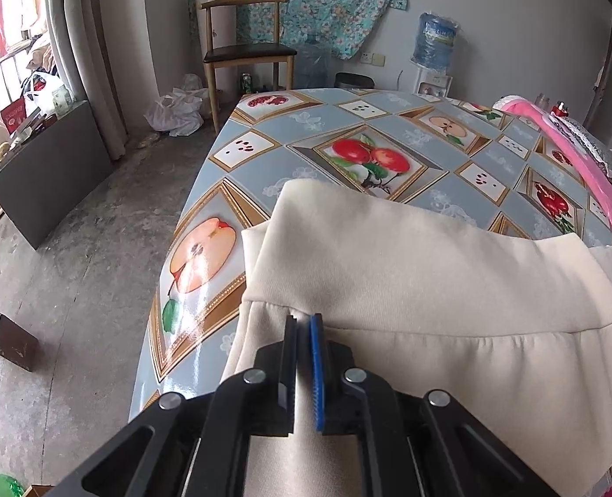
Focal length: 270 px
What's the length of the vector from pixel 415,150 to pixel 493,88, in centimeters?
206.1 cm
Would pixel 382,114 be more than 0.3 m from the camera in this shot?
yes
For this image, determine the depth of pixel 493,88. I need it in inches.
55.8 in
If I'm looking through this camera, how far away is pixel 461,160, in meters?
0.295 m
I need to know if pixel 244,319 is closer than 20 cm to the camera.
yes
